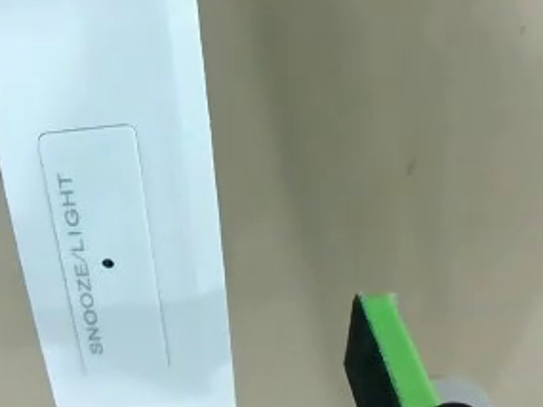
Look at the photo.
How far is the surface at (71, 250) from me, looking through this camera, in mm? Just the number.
150
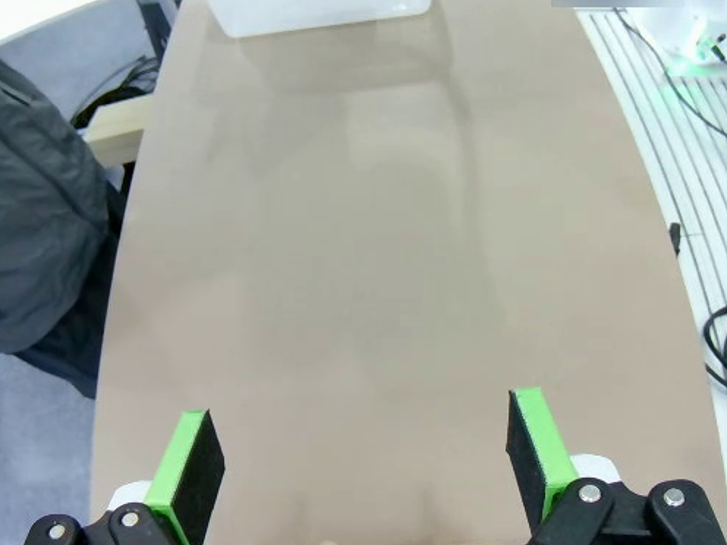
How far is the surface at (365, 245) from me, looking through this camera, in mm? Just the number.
526
